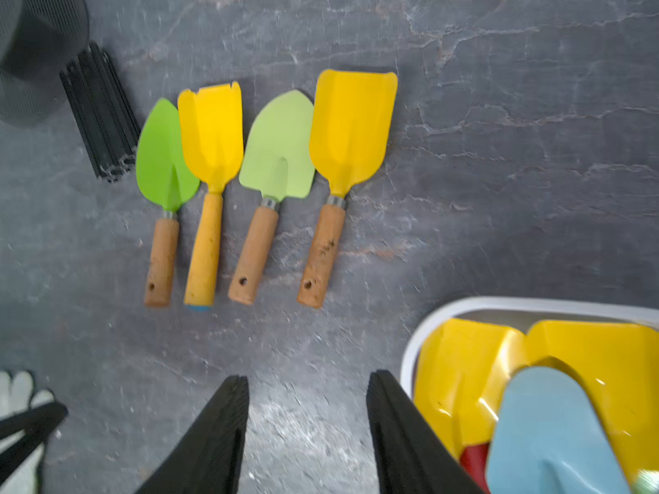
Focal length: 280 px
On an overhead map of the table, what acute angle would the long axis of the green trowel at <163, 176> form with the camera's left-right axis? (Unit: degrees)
74°

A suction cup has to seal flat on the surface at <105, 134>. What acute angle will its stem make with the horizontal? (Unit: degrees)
89°

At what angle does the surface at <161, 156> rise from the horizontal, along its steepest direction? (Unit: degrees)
24°

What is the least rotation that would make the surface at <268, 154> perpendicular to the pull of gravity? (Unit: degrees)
7°

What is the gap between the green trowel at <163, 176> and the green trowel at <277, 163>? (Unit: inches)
2.2 inches

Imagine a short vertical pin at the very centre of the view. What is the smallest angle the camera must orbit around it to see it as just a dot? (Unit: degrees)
11°

